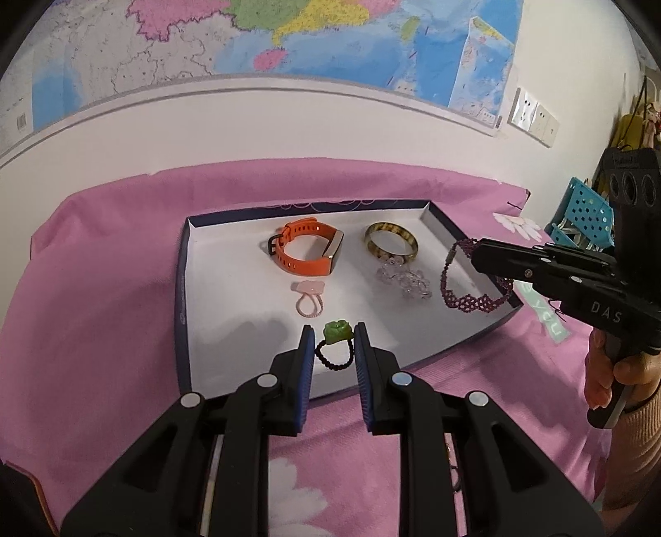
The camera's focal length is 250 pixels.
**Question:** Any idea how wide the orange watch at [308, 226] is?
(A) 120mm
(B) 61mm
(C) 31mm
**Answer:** (B) 61mm

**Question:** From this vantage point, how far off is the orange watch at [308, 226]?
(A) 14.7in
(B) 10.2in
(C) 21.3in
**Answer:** (B) 10.2in

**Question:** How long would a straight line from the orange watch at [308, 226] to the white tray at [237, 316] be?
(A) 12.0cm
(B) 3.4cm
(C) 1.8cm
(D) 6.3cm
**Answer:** (A) 12.0cm

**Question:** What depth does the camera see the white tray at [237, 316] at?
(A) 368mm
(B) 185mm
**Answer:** (B) 185mm

